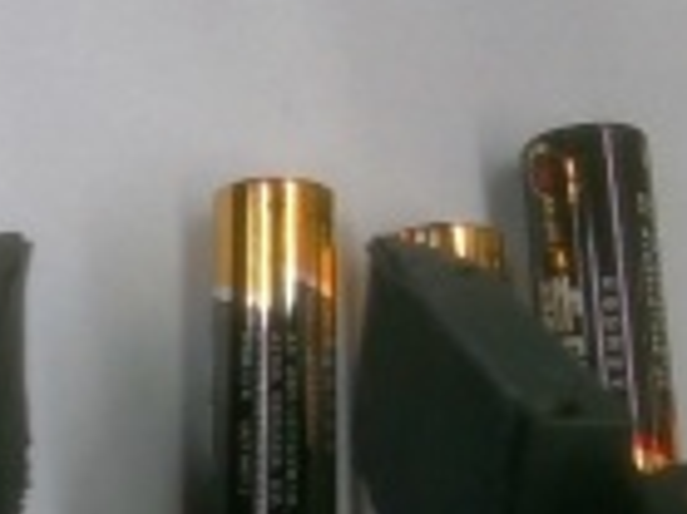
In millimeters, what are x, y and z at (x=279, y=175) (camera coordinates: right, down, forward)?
(-8, -10, 136)

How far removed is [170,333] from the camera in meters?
0.128

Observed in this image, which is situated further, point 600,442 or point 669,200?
point 669,200

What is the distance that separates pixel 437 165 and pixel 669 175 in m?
0.030

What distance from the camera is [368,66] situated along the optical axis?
14.3 cm

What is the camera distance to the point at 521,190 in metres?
0.144

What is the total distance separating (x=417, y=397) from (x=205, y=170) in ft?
0.179

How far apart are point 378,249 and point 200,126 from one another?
1.70 inches

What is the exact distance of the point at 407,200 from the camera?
0.459ft

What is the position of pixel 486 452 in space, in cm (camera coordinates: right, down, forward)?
(0.9, 1.3, 7.8)

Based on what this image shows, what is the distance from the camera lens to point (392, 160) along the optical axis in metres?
0.140

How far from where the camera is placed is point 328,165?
138mm

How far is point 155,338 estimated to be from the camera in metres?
0.127

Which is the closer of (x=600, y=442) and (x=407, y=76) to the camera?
(x=600, y=442)

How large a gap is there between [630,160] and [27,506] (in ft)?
0.263

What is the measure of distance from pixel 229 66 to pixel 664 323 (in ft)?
0.195

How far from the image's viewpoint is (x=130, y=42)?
0.135m

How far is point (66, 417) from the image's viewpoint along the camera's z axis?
0.122m

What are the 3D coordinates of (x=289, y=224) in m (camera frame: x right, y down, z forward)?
(-0.007, -0.004, 0.126)

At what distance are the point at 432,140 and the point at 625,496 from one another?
74mm
